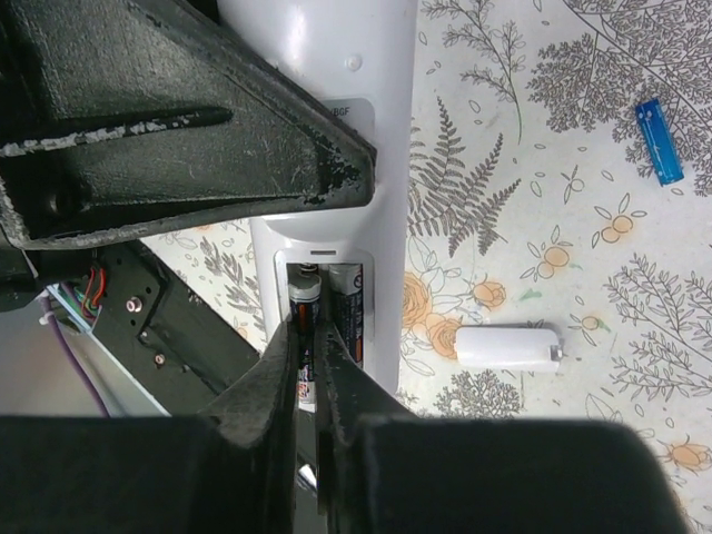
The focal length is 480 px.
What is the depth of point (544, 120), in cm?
26.6
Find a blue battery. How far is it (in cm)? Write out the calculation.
Position in the image: (651, 119)
Edges: (645, 102), (674, 183)
Apparent span = √((674 − 645)² + (183 − 102)²) = 86 px
Actual span ≈ 4.3 cm
Depth = focal length × actual span ÷ apparent span = 480 × 4.3 ÷ 86 = 24.0 cm
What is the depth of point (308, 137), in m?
0.103
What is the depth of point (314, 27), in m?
0.099
